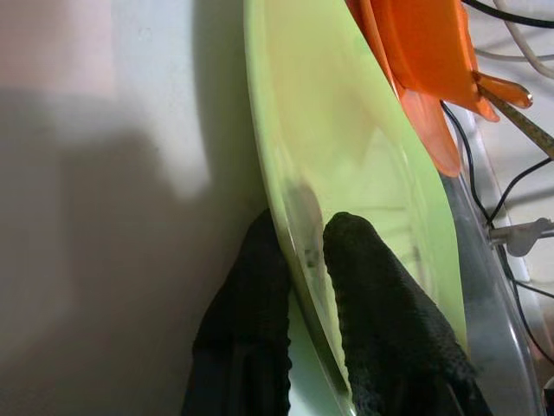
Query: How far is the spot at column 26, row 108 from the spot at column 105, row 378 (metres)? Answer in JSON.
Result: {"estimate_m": 0.051}
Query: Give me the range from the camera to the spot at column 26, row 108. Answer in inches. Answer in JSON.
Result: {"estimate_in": 2.5}
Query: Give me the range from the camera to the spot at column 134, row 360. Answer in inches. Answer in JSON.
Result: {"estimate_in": 2.6}
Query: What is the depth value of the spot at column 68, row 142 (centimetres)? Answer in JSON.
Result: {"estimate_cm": 6.7}
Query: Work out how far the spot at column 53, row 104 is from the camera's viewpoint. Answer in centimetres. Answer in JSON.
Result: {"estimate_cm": 6.6}
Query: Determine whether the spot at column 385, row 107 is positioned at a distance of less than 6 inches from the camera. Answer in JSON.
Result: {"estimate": false}
